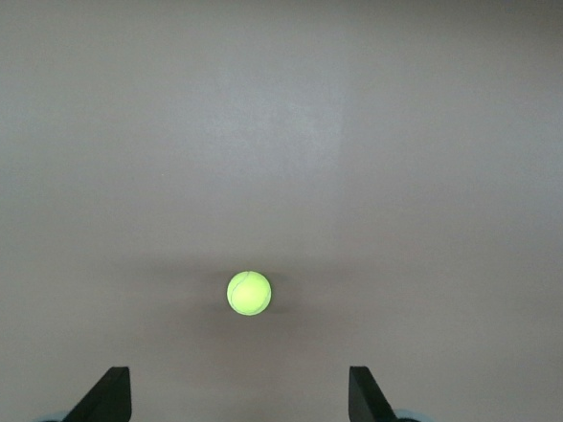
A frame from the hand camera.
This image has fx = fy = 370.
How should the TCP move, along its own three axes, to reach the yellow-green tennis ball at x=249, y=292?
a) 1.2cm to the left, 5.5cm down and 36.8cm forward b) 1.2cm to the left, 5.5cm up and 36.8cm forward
a) 1.2cm to the left, 5.5cm down and 36.8cm forward
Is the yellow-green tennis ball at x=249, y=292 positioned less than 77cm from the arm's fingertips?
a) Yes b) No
a) Yes
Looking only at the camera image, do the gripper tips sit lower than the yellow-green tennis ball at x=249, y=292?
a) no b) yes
b) yes
